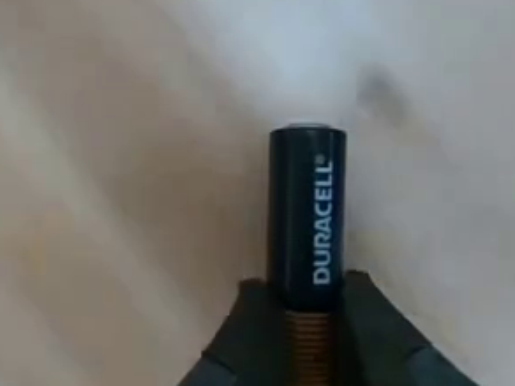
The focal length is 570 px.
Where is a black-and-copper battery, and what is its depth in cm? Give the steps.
Pixel: (307, 228)
Edge pixels: (268, 259), (342, 261)
Size in the image = √((342 - 268)² + (261 - 259)²) = 74 px
Physical size ≈ 1.3 cm
Depth = focal length · physical size / size in the image = 570 · 1.3 / 74 = 10.0 cm
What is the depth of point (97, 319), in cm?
11.9
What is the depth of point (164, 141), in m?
0.12
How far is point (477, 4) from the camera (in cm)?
11.0
